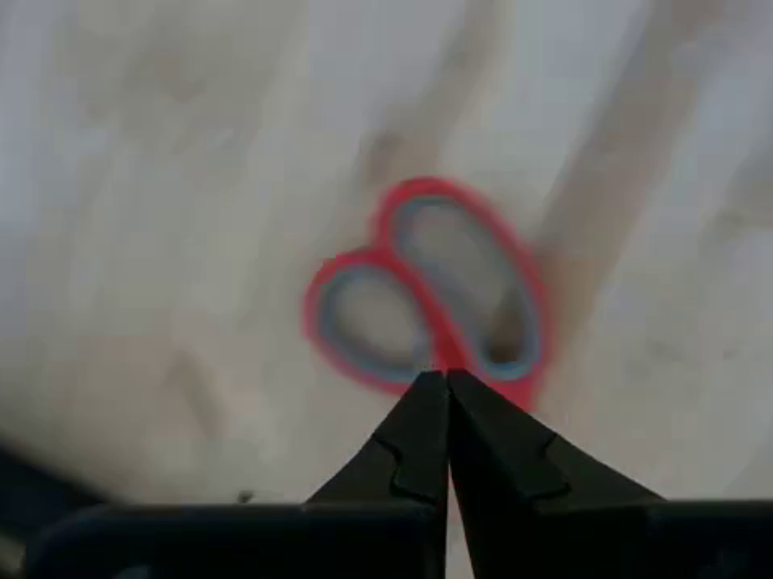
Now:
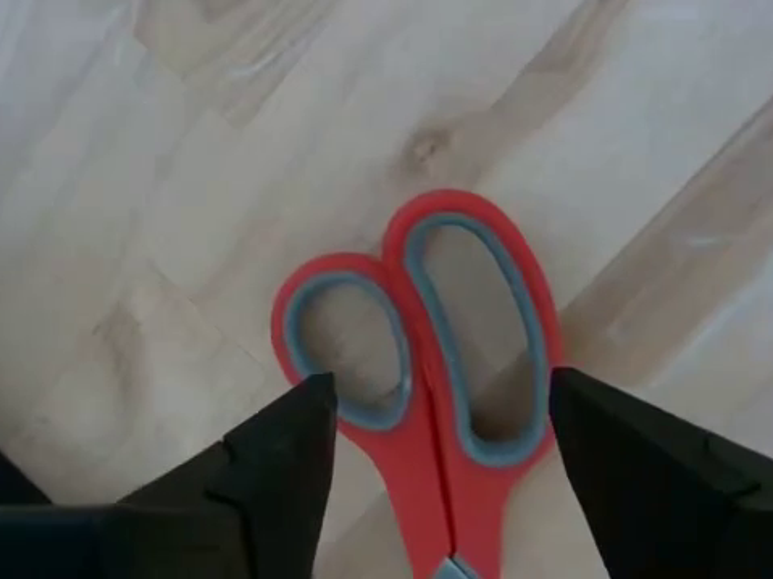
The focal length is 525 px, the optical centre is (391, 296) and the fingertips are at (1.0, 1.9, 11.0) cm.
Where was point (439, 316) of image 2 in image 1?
[434, 279]
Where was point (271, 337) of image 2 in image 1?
[309, 338]
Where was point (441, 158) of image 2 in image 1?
[399, 153]
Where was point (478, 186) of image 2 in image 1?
[435, 169]
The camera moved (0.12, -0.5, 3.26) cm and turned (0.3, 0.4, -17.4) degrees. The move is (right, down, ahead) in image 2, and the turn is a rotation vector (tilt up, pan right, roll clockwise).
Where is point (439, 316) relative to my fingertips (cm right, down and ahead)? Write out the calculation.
In image 1: (434, 279)
Lens distortion: small
Without the rotation = (434, 279) rotated by (-0.3, -0.4, 17.4) degrees = (433, 295)
Shift in y = 295 - 316 = -21 px
Pixels from centre = 295 - 296 = -1 px
Depth = (focal length * move down - pixels from centre * move ahead) / shift = (525 * (-0.5) - (-1) * 3.26) / (-21) = (-262.5 - (-3.26)) / (-21) = -259.24 / (-21) = 12.3 cm
Right of the camera = (x - centre x) * depth / focal length = (439 - 391) * 12.3 / 525 = 1.1 cm
Down from the camera = (y - centre y) * depth / focal length = (316 - 296) * 12.3 / 525 = 0.5 cm
Offset = (right, down, depth) - fingertips = (1.1, 0.5, 12.3) - (1.0, 1.9, 11.0) = (0.1, -1.4, 1.3) cm
Between the fingers? no
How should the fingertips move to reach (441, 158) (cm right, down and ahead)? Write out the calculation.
In image 1: (399, 153)
Lens distortion: small
Without the rotation = (399, 153) rotated by (-0.3, -0.4, 17.4) degrees = (437, 164)
Shift in y = 164 - 158 = 6 px, too small to triangulate
Depth ~ 12.7 cm
Right of the camera = (x - centre x) * depth / focal length = (441 - 391) * 12.7 / 525 = 1.2 cm
Down from the camera = (y - centre y) * depth / focal length = (158 - 296) * 12.7 / 525 = -3.3 cm
Offset = (right, down, depth) - fingertips = (1.2, -3.3, 12.7) - (1.0, 1.9, 11.0) = (0.2, -5.2, 1.7) cm
Between the fingers? no
